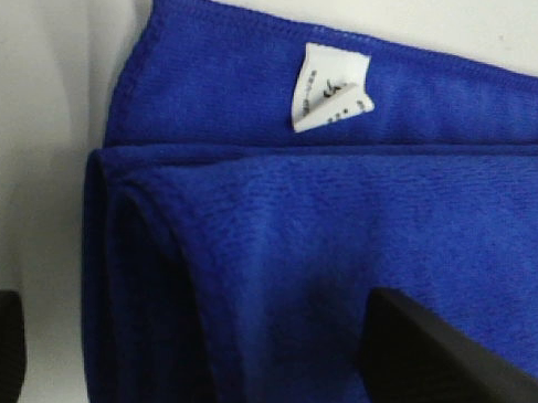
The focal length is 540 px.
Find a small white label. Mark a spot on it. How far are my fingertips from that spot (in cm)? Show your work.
Where the fingertips would meet: at (193, 328), depth: about 12.1 cm
Small white label: at (329, 87), depth: about 16.6 cm
Ahead = object depth - fingertip depth = 16.6 - 12.1 = 4.5 cm
Right of the fingertips: about 4.2 cm
Down from the fingertips: about -6.2 cm
Straight-line distance = sqrt(ahead^2 + right^2 + down^2) = sqrt(4.5^2 + 4.2^2 + (-6.2)^2) = 8.7 cm
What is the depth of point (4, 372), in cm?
10.9
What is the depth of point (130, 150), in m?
0.128
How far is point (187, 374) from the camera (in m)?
0.108
